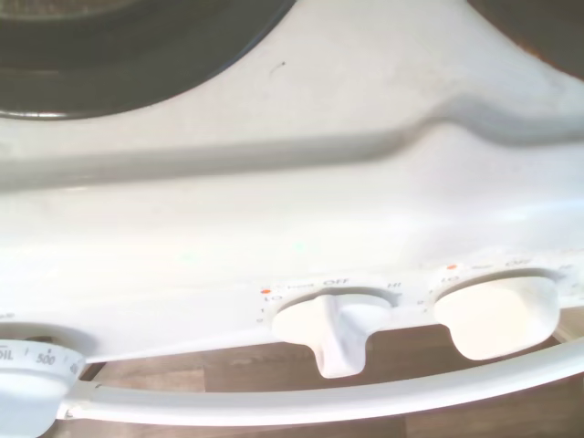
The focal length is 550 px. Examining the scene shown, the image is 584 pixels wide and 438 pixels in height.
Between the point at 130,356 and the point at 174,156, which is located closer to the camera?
the point at 174,156

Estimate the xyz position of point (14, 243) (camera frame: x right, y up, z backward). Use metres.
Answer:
(-0.084, -0.006, -0.163)

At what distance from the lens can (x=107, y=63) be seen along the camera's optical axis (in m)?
0.170

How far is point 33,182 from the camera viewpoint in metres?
0.169

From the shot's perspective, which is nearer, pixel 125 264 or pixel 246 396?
pixel 125 264

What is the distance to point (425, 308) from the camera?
246 mm

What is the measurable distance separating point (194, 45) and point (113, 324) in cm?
10.9

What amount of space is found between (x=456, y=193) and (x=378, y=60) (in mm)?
51

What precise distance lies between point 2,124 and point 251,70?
7.9cm

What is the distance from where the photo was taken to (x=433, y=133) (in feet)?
0.576

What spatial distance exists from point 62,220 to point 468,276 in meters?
0.149

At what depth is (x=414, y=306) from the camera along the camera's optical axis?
0.241 m

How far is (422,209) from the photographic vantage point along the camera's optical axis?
6.92 inches

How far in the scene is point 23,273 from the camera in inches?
6.66

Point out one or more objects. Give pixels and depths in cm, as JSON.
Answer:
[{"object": "numbered dial", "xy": [32, 384], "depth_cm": 20.3}]

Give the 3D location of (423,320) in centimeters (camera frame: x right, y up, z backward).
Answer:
(5.9, -4.7, -26.2)

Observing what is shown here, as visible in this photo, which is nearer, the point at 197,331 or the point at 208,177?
the point at 208,177

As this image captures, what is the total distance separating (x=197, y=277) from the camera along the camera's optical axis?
18.5cm
